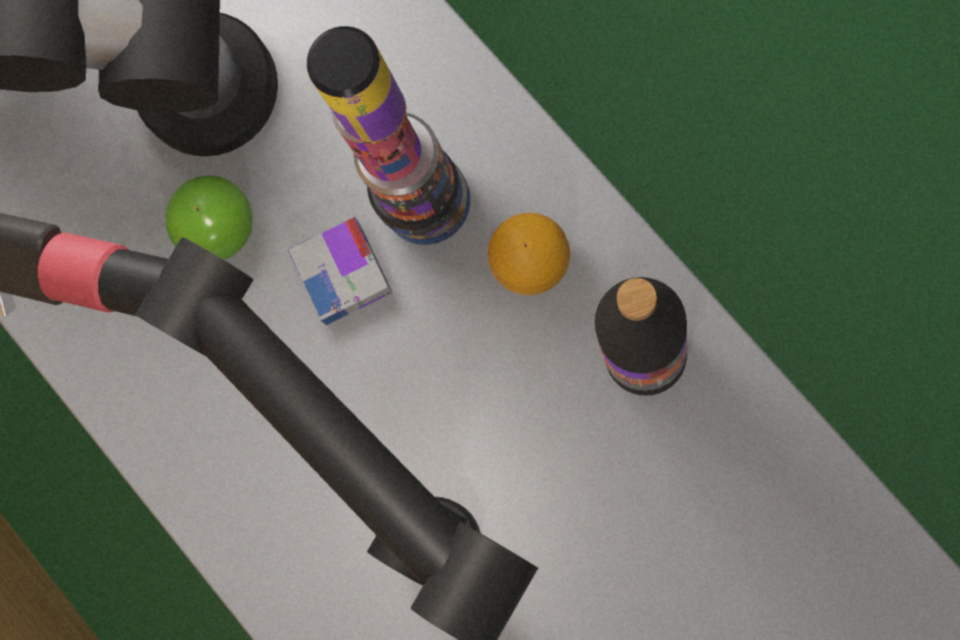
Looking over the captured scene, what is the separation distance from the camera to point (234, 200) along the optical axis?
5.506 ft

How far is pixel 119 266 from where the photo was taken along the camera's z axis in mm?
1330

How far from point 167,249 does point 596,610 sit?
535 mm

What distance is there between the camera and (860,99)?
2.583 metres

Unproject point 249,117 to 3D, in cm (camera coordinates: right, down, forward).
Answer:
(-21.9, -19.2, 171.9)

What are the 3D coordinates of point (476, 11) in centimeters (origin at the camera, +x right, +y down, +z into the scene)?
(-0.5, -45.5, 267.0)

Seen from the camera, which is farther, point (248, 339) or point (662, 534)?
point (662, 534)

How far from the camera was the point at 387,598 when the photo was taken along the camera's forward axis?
1664 mm

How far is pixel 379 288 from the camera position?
1685 mm

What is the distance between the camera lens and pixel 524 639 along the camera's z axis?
1644 mm

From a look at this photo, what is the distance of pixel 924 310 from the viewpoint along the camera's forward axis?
99.33 inches

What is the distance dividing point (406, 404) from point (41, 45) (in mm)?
469

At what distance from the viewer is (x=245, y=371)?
4.185ft

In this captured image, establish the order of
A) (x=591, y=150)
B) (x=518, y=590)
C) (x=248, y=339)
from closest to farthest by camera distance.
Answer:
(x=518, y=590)
(x=248, y=339)
(x=591, y=150)

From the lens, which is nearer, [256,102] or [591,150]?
[256,102]

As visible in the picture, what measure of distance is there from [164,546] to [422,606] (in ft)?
4.797

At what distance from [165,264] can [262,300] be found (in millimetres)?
408
